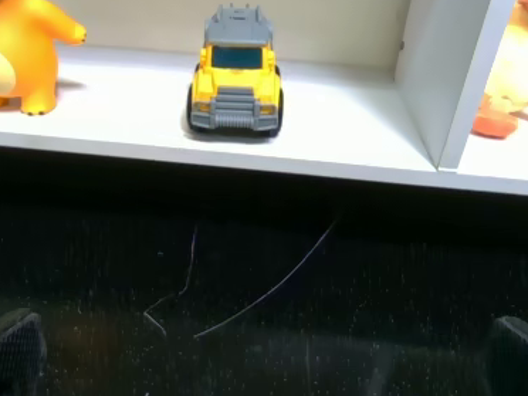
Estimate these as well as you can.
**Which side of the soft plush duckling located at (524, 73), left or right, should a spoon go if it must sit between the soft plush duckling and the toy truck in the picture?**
left

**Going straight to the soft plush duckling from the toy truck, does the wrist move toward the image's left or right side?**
right

